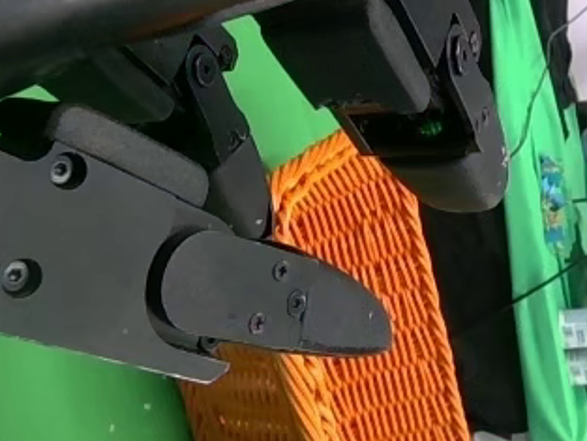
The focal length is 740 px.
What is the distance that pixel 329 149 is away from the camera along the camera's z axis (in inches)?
13.22

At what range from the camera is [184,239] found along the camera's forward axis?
0.10 meters

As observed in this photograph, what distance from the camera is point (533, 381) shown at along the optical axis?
92.2 centimetres

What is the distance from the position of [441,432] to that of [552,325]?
496mm

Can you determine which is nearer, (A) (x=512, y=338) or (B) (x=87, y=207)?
(B) (x=87, y=207)

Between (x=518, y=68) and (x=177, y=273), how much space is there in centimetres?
85.4

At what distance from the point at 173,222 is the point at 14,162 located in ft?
0.08

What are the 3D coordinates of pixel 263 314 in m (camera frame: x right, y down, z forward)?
(-0.004, 0.014, 0.114)

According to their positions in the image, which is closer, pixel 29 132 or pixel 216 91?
pixel 29 132

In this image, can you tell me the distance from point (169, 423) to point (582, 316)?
0.74m

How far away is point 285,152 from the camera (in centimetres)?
46.4

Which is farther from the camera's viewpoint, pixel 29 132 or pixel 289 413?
pixel 289 413

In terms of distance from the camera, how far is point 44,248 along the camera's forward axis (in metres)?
0.09

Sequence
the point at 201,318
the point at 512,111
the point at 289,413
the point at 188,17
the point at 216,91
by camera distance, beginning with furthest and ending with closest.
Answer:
the point at 512,111, the point at 289,413, the point at 216,91, the point at 201,318, the point at 188,17

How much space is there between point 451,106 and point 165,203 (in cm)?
6.1

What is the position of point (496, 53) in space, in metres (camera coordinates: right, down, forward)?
(0.230, -0.190, 0.804)

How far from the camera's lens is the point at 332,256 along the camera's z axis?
45.7 cm

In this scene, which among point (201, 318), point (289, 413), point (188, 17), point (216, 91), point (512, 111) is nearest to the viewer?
point (188, 17)

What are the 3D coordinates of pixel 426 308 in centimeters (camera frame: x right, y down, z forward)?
(8.5, 5.5, 46.4)

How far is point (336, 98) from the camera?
12.8 centimetres

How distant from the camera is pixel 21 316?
8.4 centimetres

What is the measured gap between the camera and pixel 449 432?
18.75 inches

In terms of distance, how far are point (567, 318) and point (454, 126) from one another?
2.896 ft
